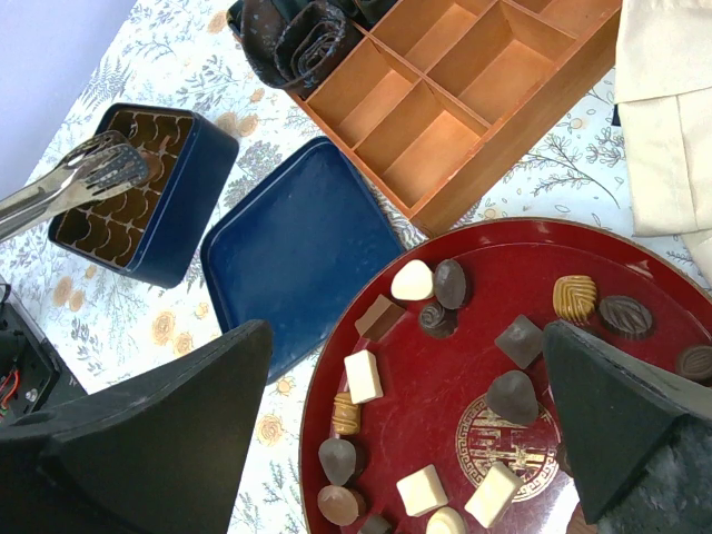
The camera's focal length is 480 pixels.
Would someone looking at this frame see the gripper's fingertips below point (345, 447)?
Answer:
No.
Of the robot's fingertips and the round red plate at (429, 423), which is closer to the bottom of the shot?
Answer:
The round red plate at (429, 423) is closer to the bottom edge than the robot's fingertips.
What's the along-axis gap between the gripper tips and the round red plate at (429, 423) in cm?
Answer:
The axial distance from the jaws to the round red plate is 5.5cm.
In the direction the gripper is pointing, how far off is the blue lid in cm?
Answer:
The approach-axis offset between the TCP and the blue lid is 22.6cm.
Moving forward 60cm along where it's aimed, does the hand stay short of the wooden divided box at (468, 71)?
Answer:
No
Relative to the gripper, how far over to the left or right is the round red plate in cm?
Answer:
To line the gripper up with the round red plate, it needs to move 1.5cm to the right.
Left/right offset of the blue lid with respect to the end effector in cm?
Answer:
Measured left/right from the fingertips, the blue lid sits 10.0cm to the left.
